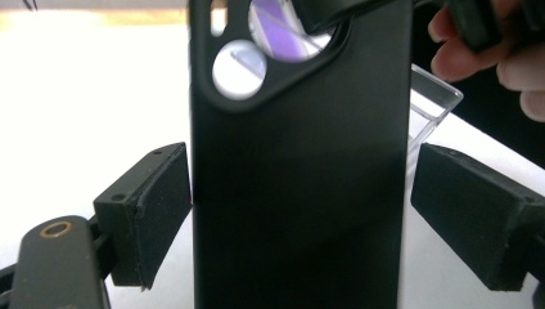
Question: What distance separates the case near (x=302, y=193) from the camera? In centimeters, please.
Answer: around 8.8 centimeters

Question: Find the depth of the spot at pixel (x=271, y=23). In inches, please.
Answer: around 12.6 inches

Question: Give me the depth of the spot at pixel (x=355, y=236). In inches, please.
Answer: around 3.5 inches

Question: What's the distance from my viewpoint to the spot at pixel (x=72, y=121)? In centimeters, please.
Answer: around 22.0 centimeters

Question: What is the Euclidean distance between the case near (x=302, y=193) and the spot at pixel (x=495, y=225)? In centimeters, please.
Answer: around 4.9 centimeters

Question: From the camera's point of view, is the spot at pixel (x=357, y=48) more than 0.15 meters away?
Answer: no

